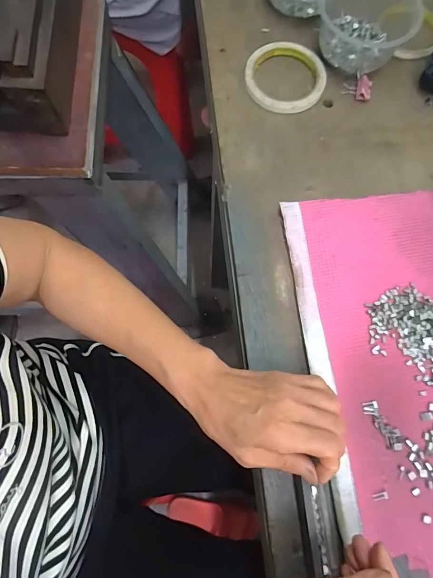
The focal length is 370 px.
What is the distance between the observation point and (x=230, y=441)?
0.295 m

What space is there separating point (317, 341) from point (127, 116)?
59.6 cm

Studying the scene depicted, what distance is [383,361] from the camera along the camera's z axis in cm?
35.7

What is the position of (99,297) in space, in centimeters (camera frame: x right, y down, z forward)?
(-10.5, 0.8, 33.5)

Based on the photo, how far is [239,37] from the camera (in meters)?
0.466

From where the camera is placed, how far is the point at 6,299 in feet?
1.023

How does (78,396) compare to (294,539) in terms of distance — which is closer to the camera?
(294,539)

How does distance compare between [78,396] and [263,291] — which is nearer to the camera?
[263,291]

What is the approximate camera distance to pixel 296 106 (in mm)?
439

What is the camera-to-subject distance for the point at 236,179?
0.422 metres

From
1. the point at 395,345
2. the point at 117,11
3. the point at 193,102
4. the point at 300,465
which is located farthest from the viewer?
the point at 193,102

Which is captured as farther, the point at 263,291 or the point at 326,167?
the point at 326,167

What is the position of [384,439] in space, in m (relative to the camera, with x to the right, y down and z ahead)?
(0.153, 0.137, 0.338)

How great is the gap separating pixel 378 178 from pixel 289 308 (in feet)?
0.625

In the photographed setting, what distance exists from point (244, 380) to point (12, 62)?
394 millimetres

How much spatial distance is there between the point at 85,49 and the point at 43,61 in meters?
0.123

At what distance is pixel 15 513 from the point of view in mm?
262

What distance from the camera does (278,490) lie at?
334mm

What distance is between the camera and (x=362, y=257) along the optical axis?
388mm

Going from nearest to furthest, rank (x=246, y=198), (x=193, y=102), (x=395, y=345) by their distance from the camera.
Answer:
(x=395, y=345), (x=246, y=198), (x=193, y=102)

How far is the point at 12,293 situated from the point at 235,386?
0.201 metres

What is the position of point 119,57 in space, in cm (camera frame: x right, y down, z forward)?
(-16.3, -38.8, 62.2)

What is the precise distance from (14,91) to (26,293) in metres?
0.234
